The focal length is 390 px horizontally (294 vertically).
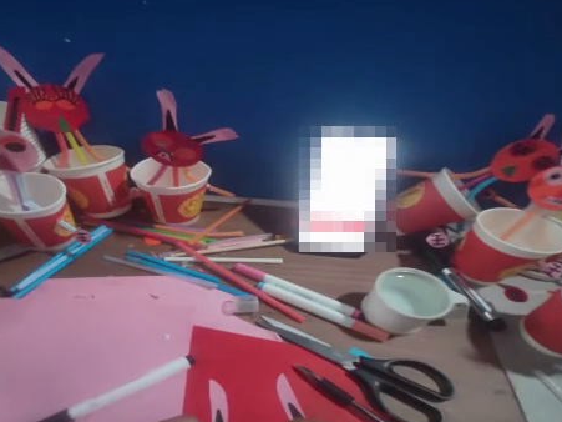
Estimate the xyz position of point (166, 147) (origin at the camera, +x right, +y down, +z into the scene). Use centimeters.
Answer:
(-10.2, -7.3, 34.5)

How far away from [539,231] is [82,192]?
453 mm

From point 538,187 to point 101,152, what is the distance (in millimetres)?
426

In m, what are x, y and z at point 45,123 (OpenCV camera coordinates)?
(-0.222, -0.108, 0.360)

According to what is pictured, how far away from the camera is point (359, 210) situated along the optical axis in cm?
45.7

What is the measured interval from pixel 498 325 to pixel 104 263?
387mm

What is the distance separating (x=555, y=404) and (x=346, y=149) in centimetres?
36.8

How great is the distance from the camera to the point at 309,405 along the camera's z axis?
28.5cm

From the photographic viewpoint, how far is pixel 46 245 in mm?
371

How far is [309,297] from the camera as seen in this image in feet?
1.195

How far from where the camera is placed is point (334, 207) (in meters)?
0.457

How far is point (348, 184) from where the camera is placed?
1.532ft

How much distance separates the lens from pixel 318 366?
1.021ft

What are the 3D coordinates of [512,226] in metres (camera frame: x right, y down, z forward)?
(0.216, 0.021, 0.393)

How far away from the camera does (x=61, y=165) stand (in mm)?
394

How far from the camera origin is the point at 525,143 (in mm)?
384

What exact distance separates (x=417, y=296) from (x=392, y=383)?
0.319 feet
